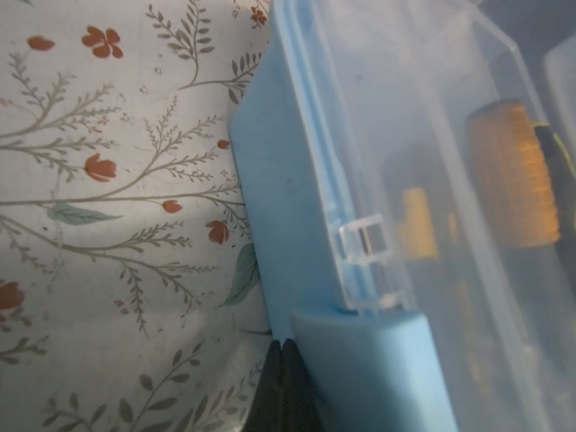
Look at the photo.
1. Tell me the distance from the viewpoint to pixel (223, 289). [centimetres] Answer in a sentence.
Pixel (223, 289) lies at roughly 11.8 centimeters from the camera.
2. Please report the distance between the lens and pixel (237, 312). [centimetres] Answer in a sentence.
Seen from the camera, pixel (237, 312) lies at a depth of 11.9 centimeters.
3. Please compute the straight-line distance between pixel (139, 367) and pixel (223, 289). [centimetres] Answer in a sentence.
The distance from pixel (139, 367) to pixel (223, 289) is 4.2 centimeters.
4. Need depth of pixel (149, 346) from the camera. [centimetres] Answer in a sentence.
From the lens, pixel (149, 346) is about 9.7 centimeters away.
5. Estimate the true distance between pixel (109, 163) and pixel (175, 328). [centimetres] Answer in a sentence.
Between pixel (109, 163) and pixel (175, 328), the distance is 7.3 centimeters.
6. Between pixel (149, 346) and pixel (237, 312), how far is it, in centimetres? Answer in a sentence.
Pixel (237, 312) and pixel (149, 346) are 3.9 centimeters apart.
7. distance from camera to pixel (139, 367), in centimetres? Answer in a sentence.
In this image, the depth of pixel (139, 367) is roughly 9.4 centimeters.
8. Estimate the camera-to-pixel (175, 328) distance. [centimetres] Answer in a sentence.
The range from the camera to pixel (175, 328) is 10.3 centimeters.
